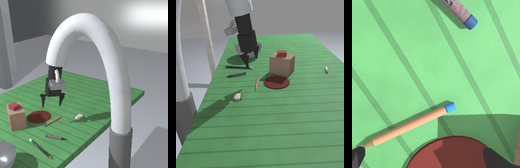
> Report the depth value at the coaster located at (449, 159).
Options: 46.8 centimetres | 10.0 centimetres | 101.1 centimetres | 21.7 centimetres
21.7 centimetres
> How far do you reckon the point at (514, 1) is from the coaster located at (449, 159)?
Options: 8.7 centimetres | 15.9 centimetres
15.9 centimetres
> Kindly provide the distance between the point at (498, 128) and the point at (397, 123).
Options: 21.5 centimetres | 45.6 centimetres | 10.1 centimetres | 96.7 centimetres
10.1 centimetres
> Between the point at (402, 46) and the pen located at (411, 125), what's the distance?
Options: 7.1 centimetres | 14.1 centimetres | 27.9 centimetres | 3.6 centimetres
7.1 centimetres
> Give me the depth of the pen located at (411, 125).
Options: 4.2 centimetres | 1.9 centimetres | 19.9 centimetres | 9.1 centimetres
19.9 centimetres
